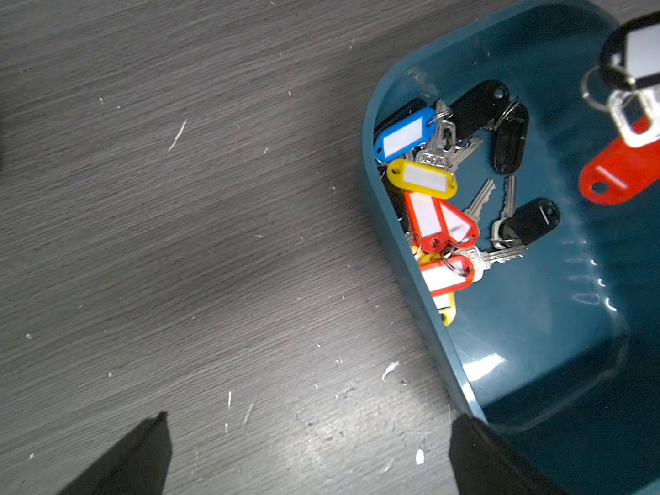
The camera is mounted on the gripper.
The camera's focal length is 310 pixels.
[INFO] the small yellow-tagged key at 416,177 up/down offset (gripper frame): 44 millimetres up
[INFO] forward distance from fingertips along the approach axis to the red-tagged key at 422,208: 142 millimetres
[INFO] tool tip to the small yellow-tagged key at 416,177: 170 millimetres
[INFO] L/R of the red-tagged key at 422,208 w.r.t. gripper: right
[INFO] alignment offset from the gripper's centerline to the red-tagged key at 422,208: 82 millimetres right, 26 millimetres up
